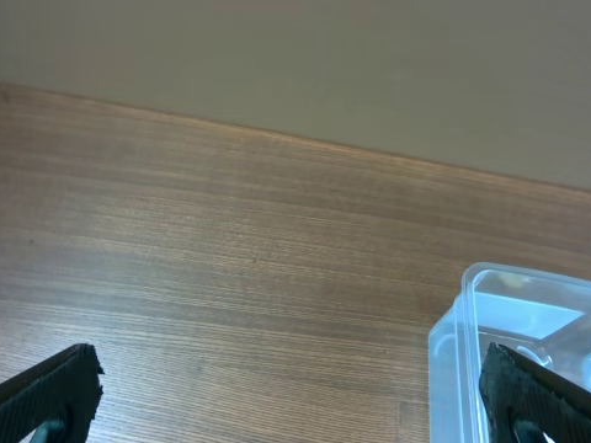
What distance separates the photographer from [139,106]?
49.5 centimetres

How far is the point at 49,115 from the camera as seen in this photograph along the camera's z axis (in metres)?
0.48

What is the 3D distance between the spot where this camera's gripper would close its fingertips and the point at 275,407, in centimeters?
24.7

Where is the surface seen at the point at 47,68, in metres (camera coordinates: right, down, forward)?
(-0.295, -0.182, 0.469)

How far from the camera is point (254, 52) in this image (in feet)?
1.35

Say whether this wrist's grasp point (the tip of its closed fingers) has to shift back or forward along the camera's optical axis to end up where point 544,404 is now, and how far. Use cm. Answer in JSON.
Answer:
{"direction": "back", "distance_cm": 2.3}

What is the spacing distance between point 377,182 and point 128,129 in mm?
301

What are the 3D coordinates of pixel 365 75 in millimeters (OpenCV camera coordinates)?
(71, -150, 411)

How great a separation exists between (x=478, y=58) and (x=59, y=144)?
453mm

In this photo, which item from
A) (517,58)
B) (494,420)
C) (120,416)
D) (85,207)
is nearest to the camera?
(494,420)

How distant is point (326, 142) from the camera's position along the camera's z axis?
0.49 meters

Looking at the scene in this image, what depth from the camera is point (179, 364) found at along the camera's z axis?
32.6 cm

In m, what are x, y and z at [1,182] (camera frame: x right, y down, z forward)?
(-0.309, -0.041, 0.414)

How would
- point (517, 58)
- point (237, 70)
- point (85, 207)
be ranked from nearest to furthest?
1. point (517, 58)
2. point (85, 207)
3. point (237, 70)

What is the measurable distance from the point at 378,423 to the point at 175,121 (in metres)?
0.40

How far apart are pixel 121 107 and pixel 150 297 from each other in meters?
0.27

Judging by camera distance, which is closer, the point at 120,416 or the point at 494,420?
the point at 494,420

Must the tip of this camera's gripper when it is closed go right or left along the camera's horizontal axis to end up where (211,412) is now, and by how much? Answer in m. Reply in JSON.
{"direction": "left", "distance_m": 0.064}

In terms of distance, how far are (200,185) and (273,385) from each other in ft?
0.73

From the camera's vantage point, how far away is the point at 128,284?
1.188 feet

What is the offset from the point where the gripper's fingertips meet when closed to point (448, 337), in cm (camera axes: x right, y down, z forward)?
(12.1, 5.7, 21.5)

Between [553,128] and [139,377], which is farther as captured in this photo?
[553,128]

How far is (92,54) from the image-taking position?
0.45 metres

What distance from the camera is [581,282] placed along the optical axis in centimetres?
29.0

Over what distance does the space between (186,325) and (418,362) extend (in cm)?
20.3

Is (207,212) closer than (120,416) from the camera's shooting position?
No

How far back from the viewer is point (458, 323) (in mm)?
282
